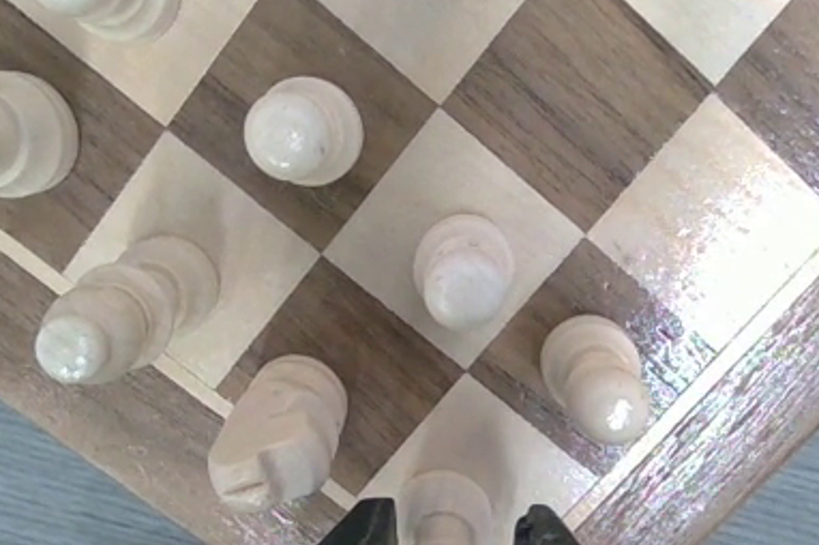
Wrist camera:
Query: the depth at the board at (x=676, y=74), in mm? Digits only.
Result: 142
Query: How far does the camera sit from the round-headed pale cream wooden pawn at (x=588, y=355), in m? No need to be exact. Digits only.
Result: 0.14
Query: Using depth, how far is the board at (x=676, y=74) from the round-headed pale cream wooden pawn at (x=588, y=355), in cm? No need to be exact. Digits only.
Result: 5
